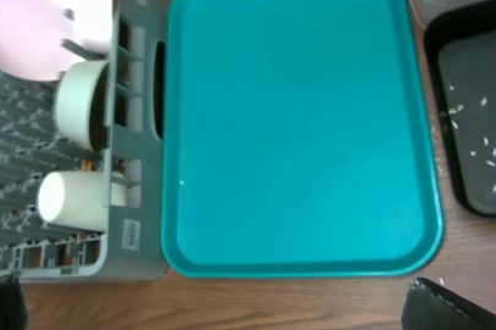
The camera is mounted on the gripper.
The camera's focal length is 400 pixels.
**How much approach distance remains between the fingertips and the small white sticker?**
Approx. 29.0 cm

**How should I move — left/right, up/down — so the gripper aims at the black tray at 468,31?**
23.5 cm right, then 2.3 cm up

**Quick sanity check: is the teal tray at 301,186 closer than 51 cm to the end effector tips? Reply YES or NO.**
YES

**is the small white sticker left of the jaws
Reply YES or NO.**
YES

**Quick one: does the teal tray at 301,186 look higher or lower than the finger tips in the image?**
Higher

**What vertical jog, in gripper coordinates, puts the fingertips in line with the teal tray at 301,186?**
13.6 cm down

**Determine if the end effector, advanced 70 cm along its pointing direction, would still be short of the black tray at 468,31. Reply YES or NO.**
NO

